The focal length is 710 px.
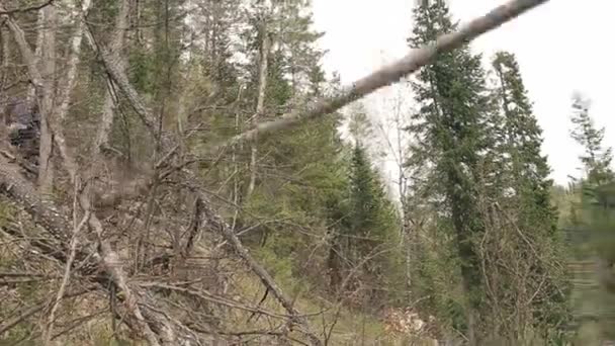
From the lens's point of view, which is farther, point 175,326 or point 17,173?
point 17,173

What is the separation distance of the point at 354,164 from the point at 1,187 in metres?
19.6

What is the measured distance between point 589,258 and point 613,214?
5 cm

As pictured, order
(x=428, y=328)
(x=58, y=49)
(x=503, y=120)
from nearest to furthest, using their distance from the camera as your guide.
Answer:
(x=58, y=49) < (x=428, y=328) < (x=503, y=120)

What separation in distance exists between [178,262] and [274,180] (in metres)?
1.34

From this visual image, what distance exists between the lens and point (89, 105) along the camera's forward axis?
4.72 meters

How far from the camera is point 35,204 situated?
3.17 meters

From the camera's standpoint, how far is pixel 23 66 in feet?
12.3

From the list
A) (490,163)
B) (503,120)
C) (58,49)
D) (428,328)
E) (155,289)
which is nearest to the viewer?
(155,289)

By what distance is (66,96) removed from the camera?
167 inches

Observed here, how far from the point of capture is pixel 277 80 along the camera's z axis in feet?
39.7

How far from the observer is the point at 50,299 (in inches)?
108

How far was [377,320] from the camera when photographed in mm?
7852

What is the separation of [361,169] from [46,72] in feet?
61.4

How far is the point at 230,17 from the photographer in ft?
17.2

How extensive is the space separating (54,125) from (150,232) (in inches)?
28.2

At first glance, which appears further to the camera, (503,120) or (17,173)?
(503,120)

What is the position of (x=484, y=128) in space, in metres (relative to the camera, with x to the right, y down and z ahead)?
(5.77, -1.44, 23.36)

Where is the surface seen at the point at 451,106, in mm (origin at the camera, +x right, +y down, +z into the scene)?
(4637, -2131, 22969)

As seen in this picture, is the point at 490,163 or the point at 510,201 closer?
the point at 510,201

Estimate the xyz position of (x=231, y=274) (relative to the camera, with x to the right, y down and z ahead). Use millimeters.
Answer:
(-405, 539, 3783)

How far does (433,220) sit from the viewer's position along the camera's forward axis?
2097cm

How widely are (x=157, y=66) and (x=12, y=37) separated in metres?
1.28
